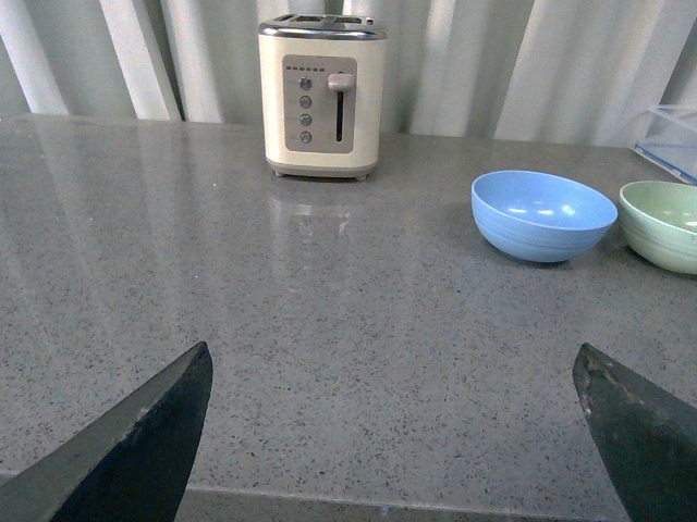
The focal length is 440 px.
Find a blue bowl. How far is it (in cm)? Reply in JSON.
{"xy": [524, 209], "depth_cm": 47.9}
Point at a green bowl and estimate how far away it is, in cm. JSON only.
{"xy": [667, 249], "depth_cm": 39.1}
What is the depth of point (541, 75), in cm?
71.6
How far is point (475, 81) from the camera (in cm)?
73.4
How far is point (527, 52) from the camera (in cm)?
69.3
